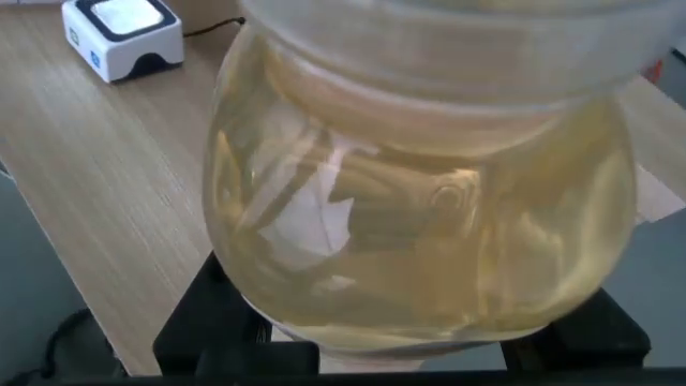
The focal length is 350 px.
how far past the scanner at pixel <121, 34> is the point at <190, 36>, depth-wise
159 mm
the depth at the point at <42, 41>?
470 mm
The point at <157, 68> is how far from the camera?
482 mm
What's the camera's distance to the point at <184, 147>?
457 mm
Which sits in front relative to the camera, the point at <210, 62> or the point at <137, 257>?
The point at <137, 257>
